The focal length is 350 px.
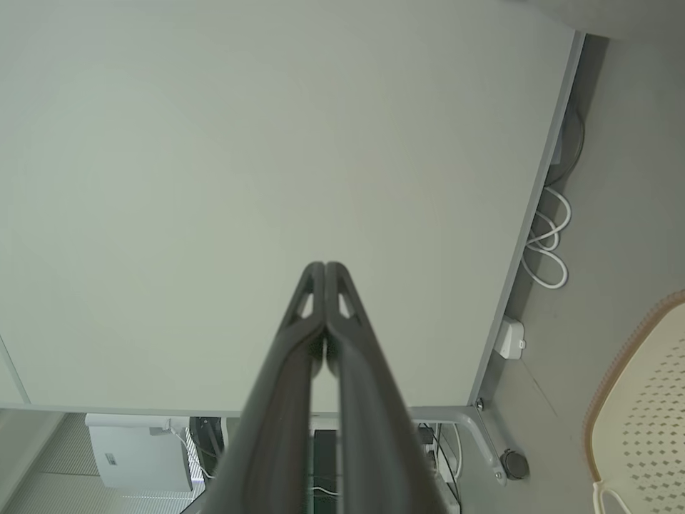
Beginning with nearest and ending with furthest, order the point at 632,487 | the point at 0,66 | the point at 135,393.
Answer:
the point at 632,487 < the point at 0,66 < the point at 135,393

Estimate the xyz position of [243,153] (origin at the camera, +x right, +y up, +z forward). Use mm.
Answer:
(-179, 186, 618)

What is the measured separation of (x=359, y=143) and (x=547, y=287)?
0.504m

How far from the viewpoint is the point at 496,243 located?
2.426 ft

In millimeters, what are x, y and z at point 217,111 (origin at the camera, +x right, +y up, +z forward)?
(-215, 250, 583)

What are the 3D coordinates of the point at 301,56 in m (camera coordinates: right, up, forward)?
(-0.067, 0.325, 0.557)

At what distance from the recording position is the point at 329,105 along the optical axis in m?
0.594

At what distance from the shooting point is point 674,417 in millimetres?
433

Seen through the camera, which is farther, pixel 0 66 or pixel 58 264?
pixel 58 264

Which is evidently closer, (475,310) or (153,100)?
(153,100)

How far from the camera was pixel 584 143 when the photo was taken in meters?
0.666

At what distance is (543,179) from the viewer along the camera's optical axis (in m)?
0.684

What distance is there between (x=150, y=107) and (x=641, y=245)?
826 millimetres

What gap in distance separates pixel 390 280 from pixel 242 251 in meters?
0.319

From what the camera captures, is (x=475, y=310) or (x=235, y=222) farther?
(x=475, y=310)

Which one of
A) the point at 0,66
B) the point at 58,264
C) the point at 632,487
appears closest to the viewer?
the point at 632,487

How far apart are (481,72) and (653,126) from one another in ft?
0.894

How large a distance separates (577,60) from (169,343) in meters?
0.991

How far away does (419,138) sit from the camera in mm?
630

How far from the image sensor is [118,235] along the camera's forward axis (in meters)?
0.667

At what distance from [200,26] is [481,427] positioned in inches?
41.52

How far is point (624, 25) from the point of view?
29.1 cm

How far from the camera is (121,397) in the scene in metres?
0.863
